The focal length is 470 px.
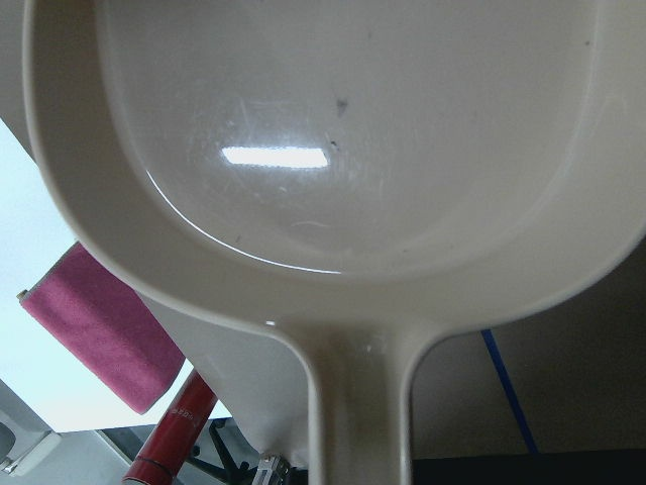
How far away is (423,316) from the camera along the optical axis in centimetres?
15.4

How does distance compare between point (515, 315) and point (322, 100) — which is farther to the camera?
point (322, 100)

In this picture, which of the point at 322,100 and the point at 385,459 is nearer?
the point at 385,459

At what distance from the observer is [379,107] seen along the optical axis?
7.22 inches

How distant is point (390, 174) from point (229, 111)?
6.8 centimetres

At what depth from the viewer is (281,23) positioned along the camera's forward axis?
7.24 inches

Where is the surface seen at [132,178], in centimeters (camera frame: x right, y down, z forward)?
(-7.5, -2.6, 18.6)

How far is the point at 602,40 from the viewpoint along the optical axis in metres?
0.178

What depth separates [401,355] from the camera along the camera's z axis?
144mm

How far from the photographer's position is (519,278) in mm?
163

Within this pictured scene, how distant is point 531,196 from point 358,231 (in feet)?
0.224

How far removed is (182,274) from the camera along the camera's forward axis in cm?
16.6

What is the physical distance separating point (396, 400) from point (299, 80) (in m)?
0.123

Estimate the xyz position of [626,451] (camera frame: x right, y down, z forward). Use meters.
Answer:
(0.342, 0.232, 0.526)

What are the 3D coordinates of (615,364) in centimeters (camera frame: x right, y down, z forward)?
(29.2, 11.9, 46.9)

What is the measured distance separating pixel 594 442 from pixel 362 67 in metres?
0.545

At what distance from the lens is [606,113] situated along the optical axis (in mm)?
175

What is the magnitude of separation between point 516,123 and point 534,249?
0.167ft

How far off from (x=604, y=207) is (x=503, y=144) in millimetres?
43

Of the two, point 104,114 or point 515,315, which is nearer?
point 515,315

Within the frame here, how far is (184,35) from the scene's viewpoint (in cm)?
18.7

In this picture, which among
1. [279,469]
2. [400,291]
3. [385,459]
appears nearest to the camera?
[385,459]

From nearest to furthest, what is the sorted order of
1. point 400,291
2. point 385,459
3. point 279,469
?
point 385,459, point 400,291, point 279,469
